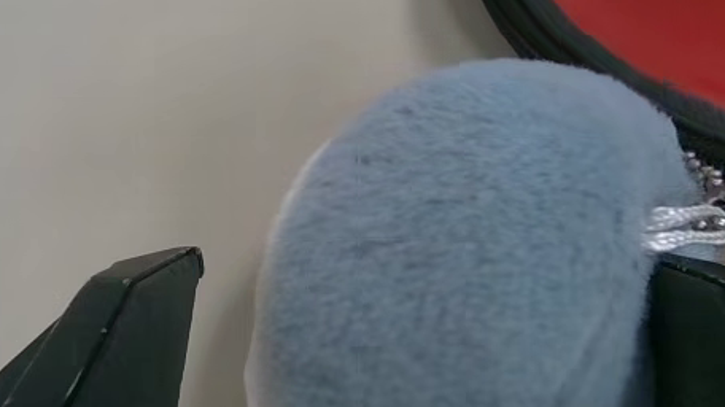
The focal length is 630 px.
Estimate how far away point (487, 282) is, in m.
0.08
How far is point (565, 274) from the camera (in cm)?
8.1
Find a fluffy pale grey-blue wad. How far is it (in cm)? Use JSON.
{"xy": [461, 318], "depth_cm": 7.9}
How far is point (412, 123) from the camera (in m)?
0.09
